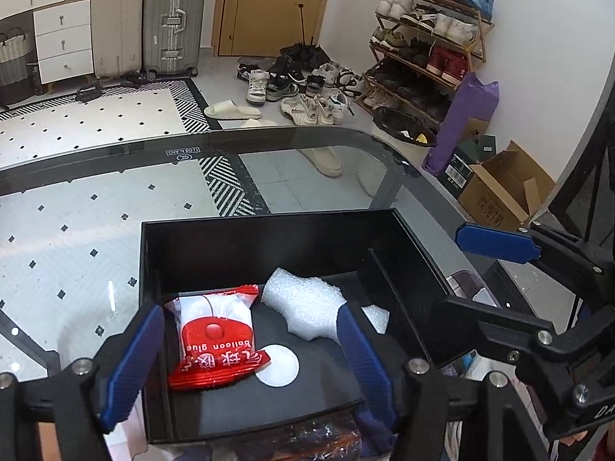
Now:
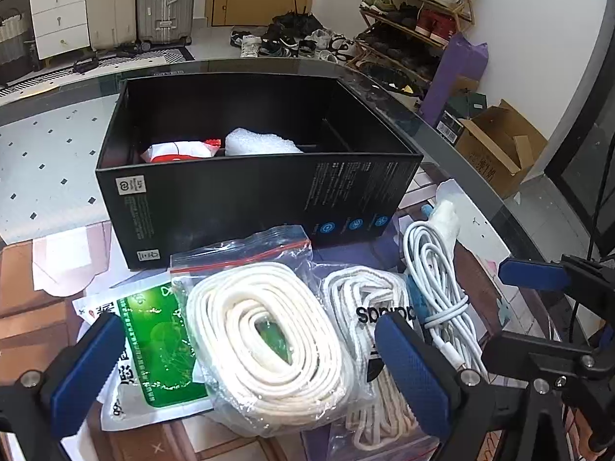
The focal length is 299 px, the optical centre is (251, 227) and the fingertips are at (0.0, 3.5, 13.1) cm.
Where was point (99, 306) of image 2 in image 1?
out of view
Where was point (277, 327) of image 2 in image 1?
out of view
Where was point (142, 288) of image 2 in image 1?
out of view
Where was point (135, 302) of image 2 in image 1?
out of view
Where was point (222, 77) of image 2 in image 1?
[259, 219]
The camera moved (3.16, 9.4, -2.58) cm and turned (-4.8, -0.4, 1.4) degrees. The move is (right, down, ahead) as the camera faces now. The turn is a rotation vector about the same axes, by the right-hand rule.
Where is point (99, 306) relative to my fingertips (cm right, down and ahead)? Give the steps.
Same point in image 1: out of view, so can't triangulate
Estimated depth ≈ 14.2 cm
Right of the camera ≈ -8.2 cm
Down from the camera ≈ 4.3 cm
From the fingertips = (right, down, depth) − fingertips = (-8.2, 4.3, 14.2) − (0.0, 3.5, 13.1) = (-8.2, 0.8, 1.1) cm
Would closing now pinch that exact spot? no
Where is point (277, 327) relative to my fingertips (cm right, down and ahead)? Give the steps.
Same point in image 1: out of view, so can't triangulate
Estimated depth ≈ 12.3 cm
Right of the camera ≈ 1.1 cm
Down from the camera ≈ 4.3 cm
From the fingertips = (right, down, depth) − fingertips = (1.1, 4.3, 12.3) − (0.0, 3.5, 13.1) = (1.1, 0.8, -0.8) cm
Would closing now pinch that exact spot? yes
